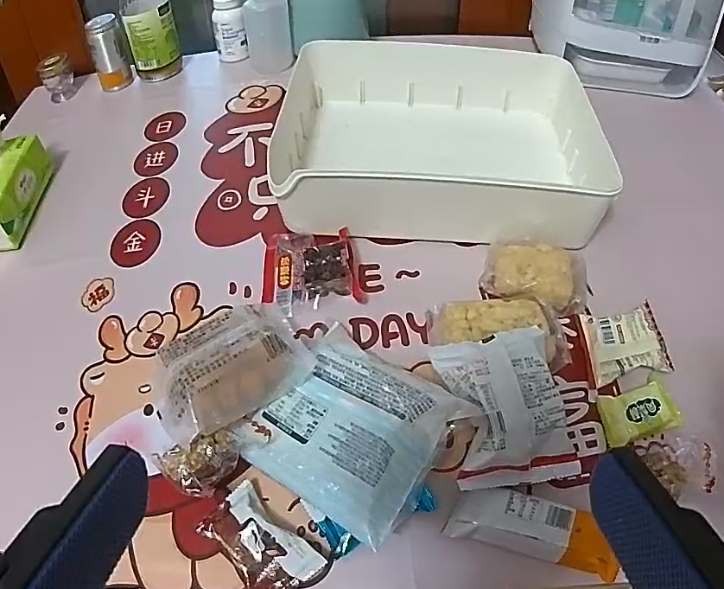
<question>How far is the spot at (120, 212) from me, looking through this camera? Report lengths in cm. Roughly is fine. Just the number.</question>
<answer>53</answer>
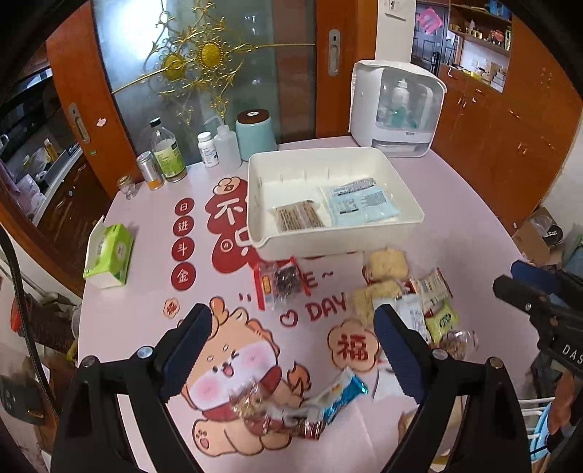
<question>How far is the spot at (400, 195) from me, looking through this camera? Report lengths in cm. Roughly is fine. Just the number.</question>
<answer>42</answer>
